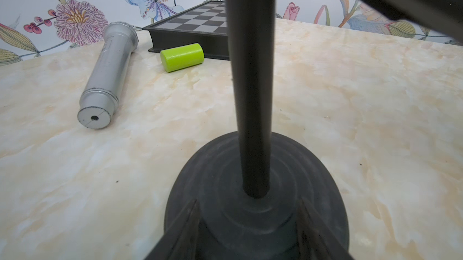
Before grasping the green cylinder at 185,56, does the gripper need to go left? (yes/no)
Yes.
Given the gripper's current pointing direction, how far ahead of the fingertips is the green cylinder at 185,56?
The remaining forward travel before the fingers are even with the green cylinder at 185,56 is 20.9 centimetres.
